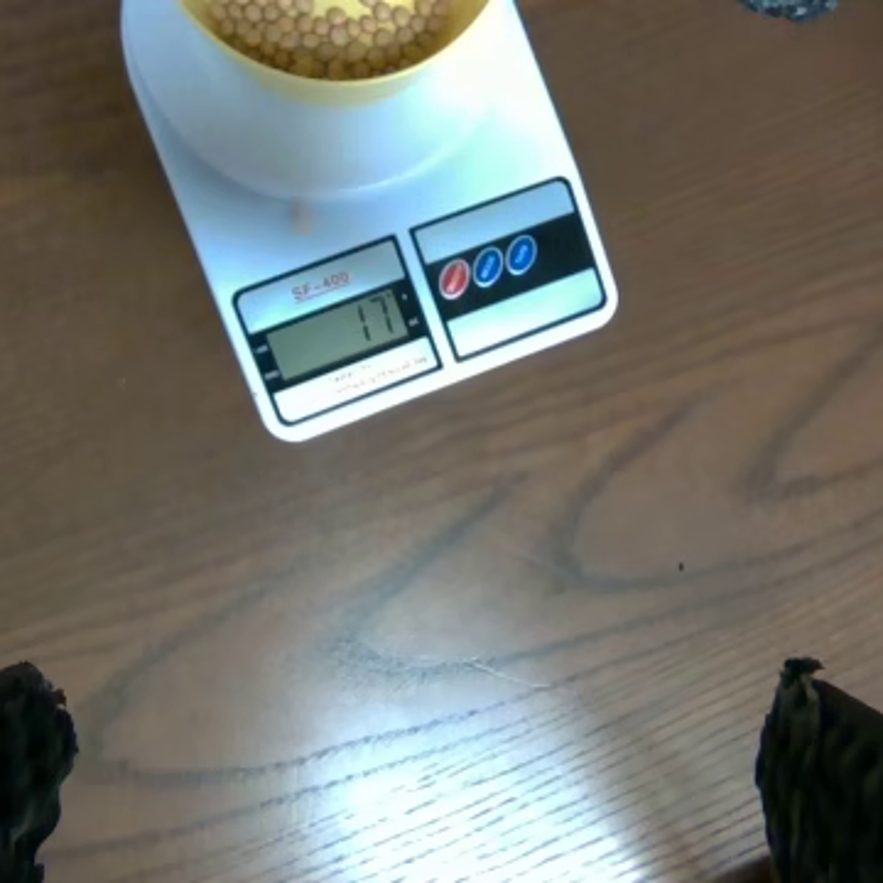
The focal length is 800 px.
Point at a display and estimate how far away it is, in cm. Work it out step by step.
Location: (354, 327)
Edge pixels: (276, 357), (398, 312)
Span in the image = sqrt((398 - 276)^2 + (357 - 312)^2) = 130 px
True span ≈ 5.0 cm
Depth = focal length * true span / span in the image = 800 * 5.0 / 130 = 30.8 cm
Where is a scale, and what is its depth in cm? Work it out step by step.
Location: (386, 212)
Edge pixels: (190, 230), (547, 94)
Span in the image = sqrt((547 - 190)^2 + (230 - 94)^2) = 382 px
True span ≈ 15.0 cm
Depth = focal length * true span / span in the image = 800 * 15.0 / 382 = 31.4 cm
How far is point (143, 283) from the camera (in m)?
0.32
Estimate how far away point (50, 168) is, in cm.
31.7
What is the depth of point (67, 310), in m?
0.32
